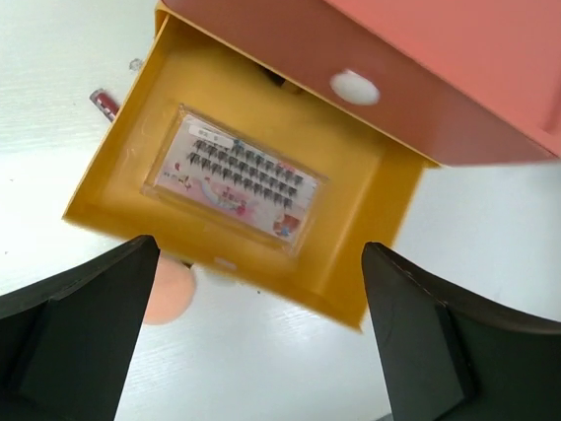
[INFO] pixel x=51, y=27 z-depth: 29 cm.
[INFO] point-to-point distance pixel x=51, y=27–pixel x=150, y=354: 27 cm.
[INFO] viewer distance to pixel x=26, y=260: 29 cm.
